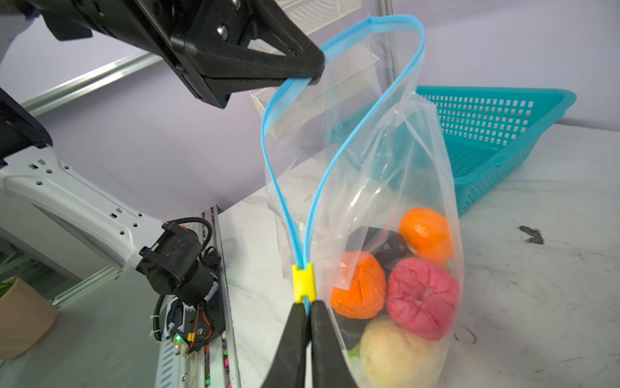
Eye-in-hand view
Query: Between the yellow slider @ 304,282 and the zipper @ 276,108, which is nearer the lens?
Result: the yellow slider
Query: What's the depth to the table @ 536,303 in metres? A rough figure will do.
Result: 0.24 m
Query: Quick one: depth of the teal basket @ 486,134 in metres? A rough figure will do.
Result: 0.44 m
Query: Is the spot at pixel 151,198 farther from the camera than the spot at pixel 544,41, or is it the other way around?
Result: the spot at pixel 151,198
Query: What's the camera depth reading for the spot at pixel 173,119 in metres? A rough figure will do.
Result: 0.58 m
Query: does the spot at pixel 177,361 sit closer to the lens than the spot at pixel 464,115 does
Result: yes
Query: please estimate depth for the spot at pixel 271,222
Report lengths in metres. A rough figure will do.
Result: 0.53 m
